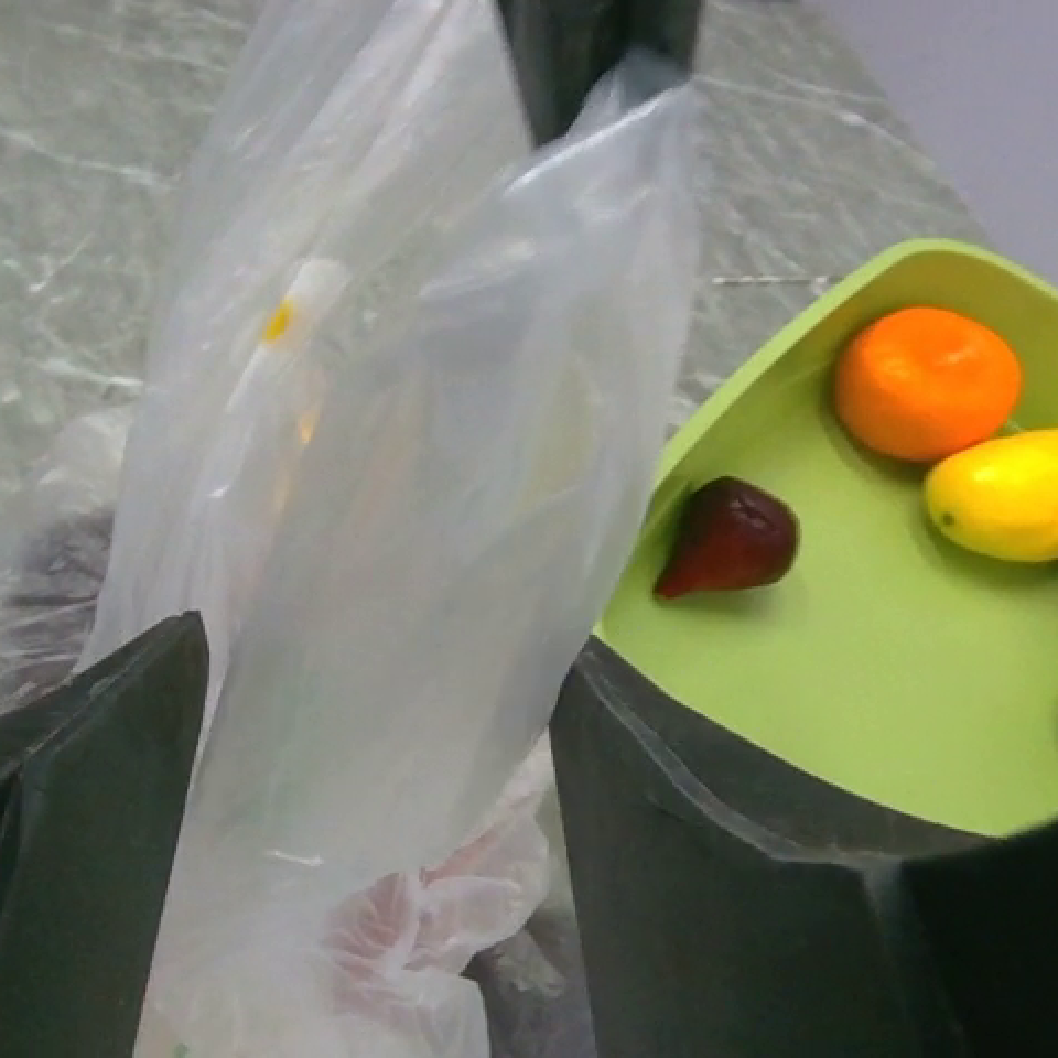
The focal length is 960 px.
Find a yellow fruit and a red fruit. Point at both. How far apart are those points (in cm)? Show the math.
Yellow fruit: at (1030, 494), depth ≈ 43.6 cm
Red fruit: at (737, 534), depth ≈ 39.8 cm
Offset in the image plane ≈ 15.0 cm
Depth offset = 43.6 - 39.8 = 3.8 cm
Straight-line distance = √(offset in the image plane² + depth offset²) = √(15.0² + 3.8²) = 15.5 cm
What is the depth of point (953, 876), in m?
0.04
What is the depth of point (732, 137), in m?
0.62
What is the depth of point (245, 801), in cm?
14.4
